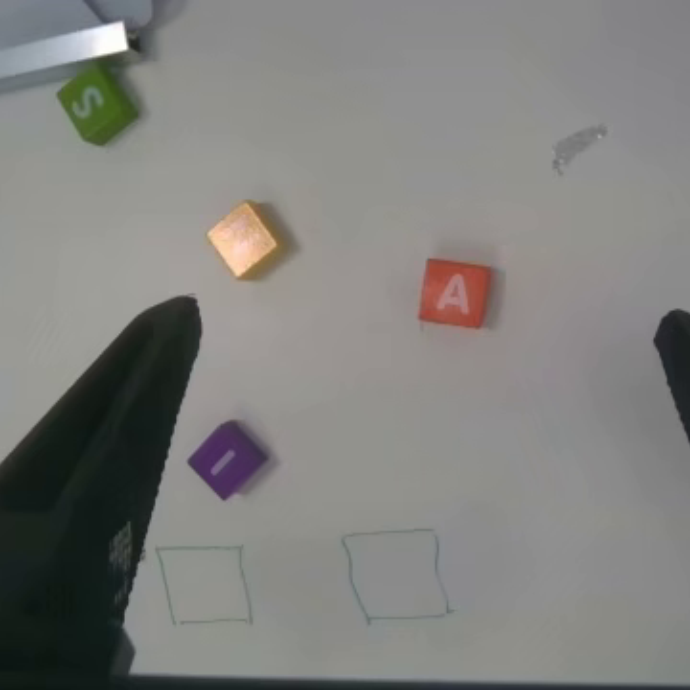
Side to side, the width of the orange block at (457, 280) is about 0.030 metres.
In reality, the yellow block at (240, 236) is 0.028 metres wide.
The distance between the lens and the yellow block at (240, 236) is 0.314 metres.
